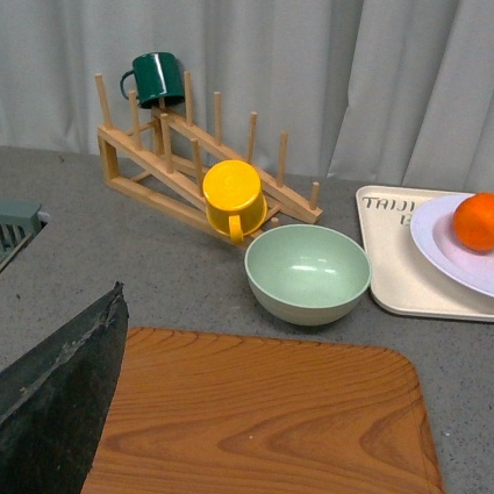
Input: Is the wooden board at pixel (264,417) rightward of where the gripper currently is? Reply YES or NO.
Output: NO
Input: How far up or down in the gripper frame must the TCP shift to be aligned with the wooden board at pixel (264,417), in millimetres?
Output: Go 270 mm down.
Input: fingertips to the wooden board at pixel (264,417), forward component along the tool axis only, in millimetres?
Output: Something like 179 mm.
